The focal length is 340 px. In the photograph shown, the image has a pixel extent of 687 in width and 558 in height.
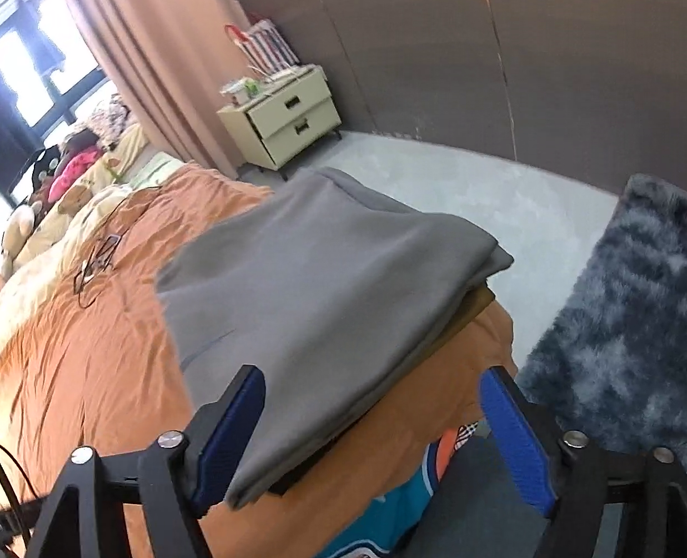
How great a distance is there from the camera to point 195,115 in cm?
158.3

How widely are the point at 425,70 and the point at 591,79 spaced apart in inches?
26.69

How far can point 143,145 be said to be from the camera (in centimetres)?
156.5

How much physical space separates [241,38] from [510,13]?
131.7cm

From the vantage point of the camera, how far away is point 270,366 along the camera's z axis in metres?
0.22

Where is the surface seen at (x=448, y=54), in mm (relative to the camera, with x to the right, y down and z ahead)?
(384, -866, 1127)

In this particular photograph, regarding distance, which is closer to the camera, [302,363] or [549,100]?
[302,363]

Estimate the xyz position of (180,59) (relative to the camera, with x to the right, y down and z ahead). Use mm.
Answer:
(-839, -1085, 1387)

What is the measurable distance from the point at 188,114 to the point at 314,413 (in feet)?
5.96

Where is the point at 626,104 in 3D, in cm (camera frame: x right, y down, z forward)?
(89.5, -57.4, 76.9)

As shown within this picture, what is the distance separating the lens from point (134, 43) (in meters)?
1.20

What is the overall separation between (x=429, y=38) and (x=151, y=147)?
1.44m

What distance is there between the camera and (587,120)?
92.9cm

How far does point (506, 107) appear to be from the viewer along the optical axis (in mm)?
1145

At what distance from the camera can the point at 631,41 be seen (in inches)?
23.29

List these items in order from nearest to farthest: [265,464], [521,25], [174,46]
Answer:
[265,464] → [521,25] → [174,46]

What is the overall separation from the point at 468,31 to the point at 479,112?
0.35 m

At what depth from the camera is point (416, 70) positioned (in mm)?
1284

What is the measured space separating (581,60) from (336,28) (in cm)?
107.8

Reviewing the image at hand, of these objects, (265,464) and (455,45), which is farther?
(455,45)

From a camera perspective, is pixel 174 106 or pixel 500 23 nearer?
pixel 500 23

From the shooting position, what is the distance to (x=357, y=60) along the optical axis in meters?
1.44

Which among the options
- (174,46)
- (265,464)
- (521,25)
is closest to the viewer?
(265,464)
